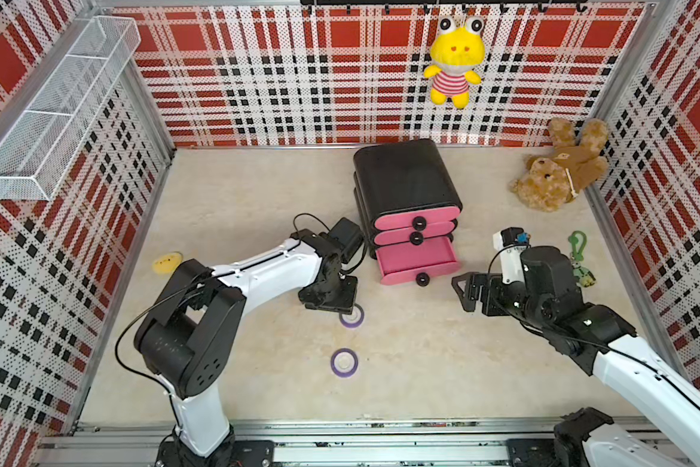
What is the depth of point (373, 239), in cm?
93.8
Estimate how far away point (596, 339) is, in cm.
55.1
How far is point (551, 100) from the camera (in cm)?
117.0
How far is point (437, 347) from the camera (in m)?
0.886
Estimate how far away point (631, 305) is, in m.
0.946
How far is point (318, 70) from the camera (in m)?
1.102
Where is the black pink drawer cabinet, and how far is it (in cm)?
(409, 198), 92.4 cm
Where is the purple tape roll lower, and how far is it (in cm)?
(344, 361), 86.6 cm
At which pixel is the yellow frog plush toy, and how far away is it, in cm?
(456, 54), 93.6 cm
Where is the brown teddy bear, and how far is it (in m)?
(546, 182), 1.045 m
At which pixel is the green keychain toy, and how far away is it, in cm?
(578, 237), 104.9 cm
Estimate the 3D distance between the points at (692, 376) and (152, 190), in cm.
134.3
